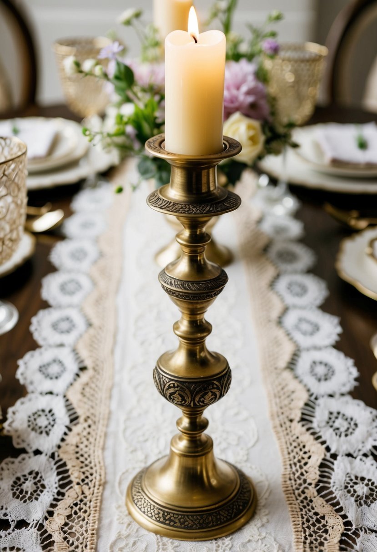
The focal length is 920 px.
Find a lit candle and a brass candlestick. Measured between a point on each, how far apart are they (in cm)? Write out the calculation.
Lit candle: pixel (194, 91), depth: about 55.2 cm
Brass candlestick: pixel (192, 368), depth: about 60.2 cm
Gap in the image plane: about 17.2 cm
Depth gap = 60.2 - 55.2 = 5.0 cm
Distance = sqrt(gap in the image plane^2 + depth gap^2) = sqrt(17.2^2 + 5.0^2) = 17.9 cm
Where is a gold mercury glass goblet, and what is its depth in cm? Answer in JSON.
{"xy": [294, 101], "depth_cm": 98.7}
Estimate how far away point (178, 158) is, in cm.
55.4
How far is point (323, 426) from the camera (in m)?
0.683
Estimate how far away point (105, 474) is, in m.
0.649
